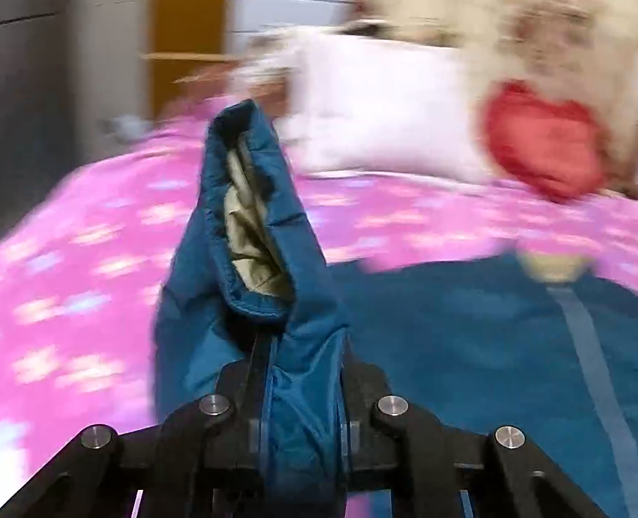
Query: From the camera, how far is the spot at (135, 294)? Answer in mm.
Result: 398 mm
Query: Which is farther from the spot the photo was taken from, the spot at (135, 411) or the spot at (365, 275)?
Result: the spot at (365, 275)
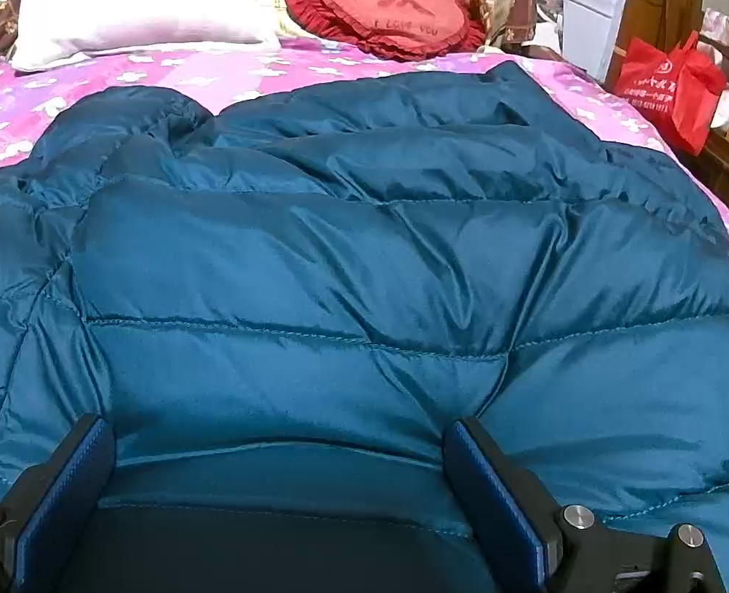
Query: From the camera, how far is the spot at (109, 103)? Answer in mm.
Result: 203 mm
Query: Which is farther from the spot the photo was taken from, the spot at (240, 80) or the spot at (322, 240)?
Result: the spot at (240, 80)
